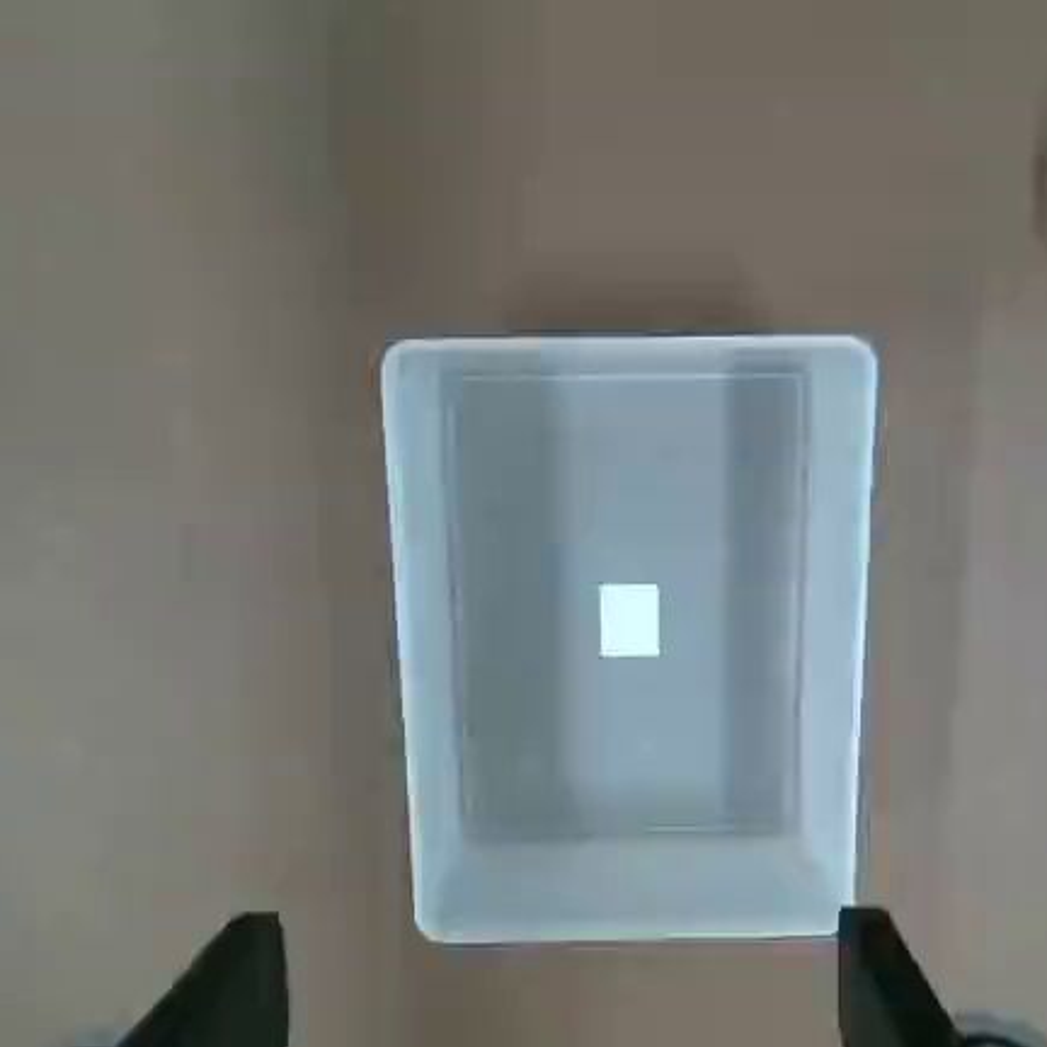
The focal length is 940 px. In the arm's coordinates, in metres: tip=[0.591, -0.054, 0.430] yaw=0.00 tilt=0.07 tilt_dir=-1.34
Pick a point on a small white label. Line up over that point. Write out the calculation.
Small white label: at (631, 619)
Spot straight below the gripper: (598, 549)
Gap right in the picture ≈ 0.019 m
Gap up in the picture ≈ -0.043 m
Picture right, in the arm's axes = (cos(yaw), sin(yaw)) = (cos(0.00), sin(0.00)) = (1.000, 0.000)
Picture up, in the arm's axes = (-sin(yaw), cos(yaw)) = (0.000, 1.000)
Move = gap right × picture right + gap up × picture up = 0.019 × (1.000, 0.000) + (-0.043) × (0.000, 1.000) = (0.019, -0.043) m
New position = tip + move = (0.591, -0.054) + (0.019, -0.043) = (0.610, -0.097) m
Length of the move = √(0.019² + (-0.043)²) = 0.047 m
Lined up before moving (within 0.02 m)? 0.047 ≥ 0.02, so no
